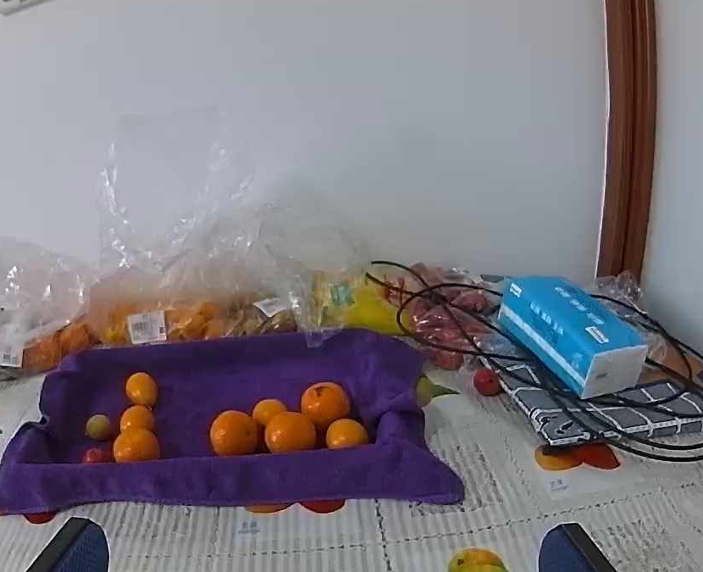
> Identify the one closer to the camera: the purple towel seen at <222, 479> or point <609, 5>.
purple towel seen at <222, 479>
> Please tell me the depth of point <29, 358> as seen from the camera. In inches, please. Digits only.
21.8
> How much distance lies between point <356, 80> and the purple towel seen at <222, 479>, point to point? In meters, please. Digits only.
0.510
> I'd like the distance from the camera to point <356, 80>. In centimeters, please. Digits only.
64.7
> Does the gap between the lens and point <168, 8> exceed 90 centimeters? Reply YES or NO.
NO
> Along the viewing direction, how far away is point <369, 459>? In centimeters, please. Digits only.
37.8
